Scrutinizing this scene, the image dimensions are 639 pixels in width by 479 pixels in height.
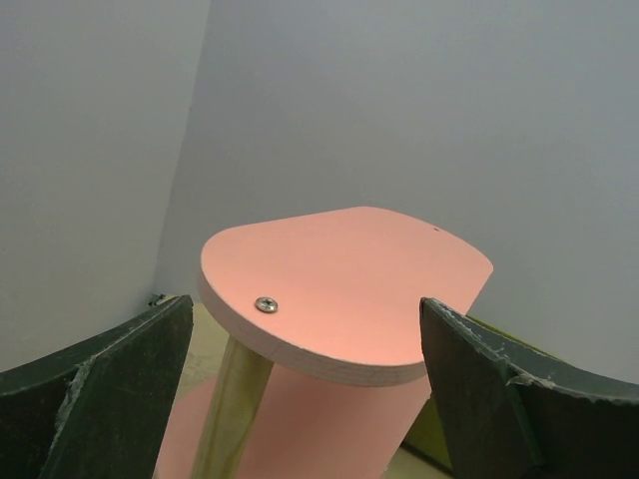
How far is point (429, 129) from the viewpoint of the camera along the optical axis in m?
0.706

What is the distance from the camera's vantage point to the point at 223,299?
21.1cm

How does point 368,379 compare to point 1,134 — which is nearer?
point 368,379

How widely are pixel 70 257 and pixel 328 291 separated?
39.6cm

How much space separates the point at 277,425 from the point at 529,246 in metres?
0.639

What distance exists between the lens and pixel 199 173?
2.456 feet

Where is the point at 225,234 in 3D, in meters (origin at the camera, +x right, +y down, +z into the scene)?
(-0.075, -0.007, 0.290)

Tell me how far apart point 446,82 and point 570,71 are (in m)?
0.210

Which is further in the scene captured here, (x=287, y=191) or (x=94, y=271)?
(x=287, y=191)

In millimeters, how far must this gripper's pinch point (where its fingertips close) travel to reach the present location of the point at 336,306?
98

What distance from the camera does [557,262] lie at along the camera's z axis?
2.574 feet

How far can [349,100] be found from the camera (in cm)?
69.4

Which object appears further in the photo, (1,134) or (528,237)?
(528,237)

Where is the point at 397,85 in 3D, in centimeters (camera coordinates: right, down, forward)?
(12.7, -27.7, 68.2)

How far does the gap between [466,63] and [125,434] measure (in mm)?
733

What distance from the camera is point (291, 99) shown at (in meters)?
0.698

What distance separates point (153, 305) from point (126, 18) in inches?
22.29

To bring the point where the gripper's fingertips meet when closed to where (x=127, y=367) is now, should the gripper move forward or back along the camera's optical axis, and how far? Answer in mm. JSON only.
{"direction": "back", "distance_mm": 51}

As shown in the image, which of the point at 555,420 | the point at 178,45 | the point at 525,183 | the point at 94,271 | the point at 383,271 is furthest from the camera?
the point at 525,183

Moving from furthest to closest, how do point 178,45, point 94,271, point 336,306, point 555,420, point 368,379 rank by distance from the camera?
point 178,45 > point 94,271 > point 336,306 > point 368,379 > point 555,420

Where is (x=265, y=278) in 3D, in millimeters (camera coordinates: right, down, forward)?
(-39, 23, 247)

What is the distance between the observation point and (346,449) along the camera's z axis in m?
0.352

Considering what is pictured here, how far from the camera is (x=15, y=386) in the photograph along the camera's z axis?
0.224 ft

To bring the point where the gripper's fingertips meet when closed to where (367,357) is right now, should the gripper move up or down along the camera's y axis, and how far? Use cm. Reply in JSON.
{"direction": "down", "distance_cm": 3.6}

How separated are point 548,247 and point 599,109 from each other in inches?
10.50

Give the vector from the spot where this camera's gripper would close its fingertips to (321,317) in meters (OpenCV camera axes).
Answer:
(0.006, 0.019, 0.078)

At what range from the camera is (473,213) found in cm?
75.5
